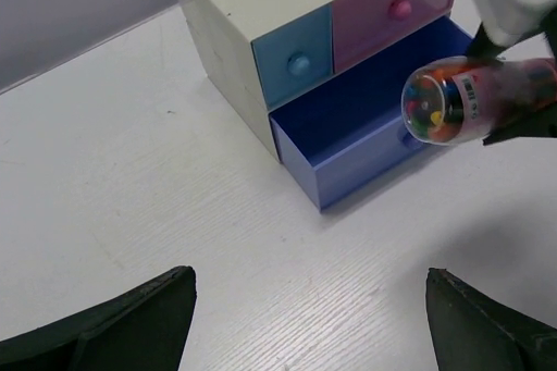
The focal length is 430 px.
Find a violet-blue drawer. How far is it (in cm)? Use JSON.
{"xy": [339, 135], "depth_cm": 47.7}
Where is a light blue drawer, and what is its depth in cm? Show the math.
Pixel: (294, 59)
Edges: (258, 76), (331, 40)
Size in pixels = √((331 − 258)² + (76 − 40)²) = 81 px
Actual size ≈ 7.3 cm
Distance from the camera = focal length × actual size ÷ size in pixels = 430 × 7.3 ÷ 81 = 38.8 cm
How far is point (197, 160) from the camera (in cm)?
47.3
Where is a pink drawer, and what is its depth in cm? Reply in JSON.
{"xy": [395, 4], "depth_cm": 38.4}
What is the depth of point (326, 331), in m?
0.380
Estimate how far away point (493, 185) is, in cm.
43.8
